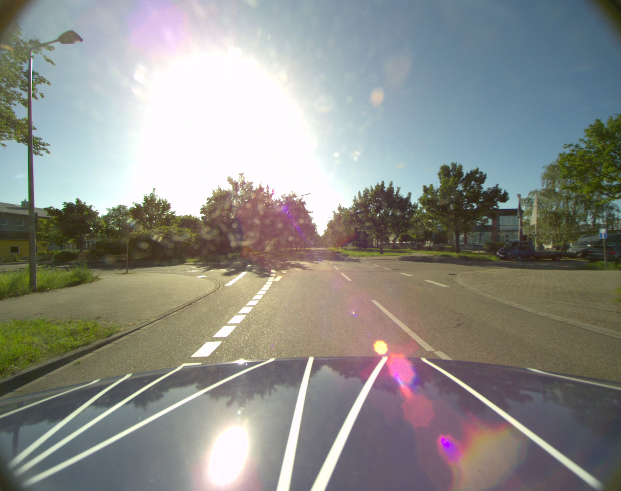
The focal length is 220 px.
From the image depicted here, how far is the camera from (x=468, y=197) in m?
25.8

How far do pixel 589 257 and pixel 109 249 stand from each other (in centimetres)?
4247

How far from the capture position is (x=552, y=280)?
994 centimetres

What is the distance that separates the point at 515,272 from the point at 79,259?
123 ft

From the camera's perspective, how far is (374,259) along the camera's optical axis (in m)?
25.7

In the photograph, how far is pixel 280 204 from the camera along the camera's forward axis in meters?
41.2

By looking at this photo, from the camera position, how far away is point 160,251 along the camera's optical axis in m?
22.3

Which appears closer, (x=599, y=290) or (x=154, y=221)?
(x=599, y=290)

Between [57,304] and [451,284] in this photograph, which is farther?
[451,284]

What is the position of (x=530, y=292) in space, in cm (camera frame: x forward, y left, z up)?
(762, -765, -155)

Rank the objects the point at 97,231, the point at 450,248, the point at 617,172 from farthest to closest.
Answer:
the point at 450,248 > the point at 97,231 > the point at 617,172

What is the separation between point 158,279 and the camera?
38.1 feet

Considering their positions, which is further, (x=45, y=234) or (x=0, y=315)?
(x=45, y=234)

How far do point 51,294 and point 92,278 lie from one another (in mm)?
2671

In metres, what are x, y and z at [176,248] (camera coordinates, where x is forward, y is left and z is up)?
(24.15, 15.00, -0.12)

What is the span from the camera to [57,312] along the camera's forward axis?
5.66 meters

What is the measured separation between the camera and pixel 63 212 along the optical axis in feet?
71.7

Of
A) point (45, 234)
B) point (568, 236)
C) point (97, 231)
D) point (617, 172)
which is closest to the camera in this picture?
point (617, 172)

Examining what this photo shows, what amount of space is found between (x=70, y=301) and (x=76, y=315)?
1.97 meters

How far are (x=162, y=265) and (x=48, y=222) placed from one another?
1042 inches

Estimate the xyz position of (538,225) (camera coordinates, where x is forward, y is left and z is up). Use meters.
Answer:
(31.42, -32.62, 3.26)

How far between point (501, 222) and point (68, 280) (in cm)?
6429

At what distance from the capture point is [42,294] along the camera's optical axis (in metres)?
7.55
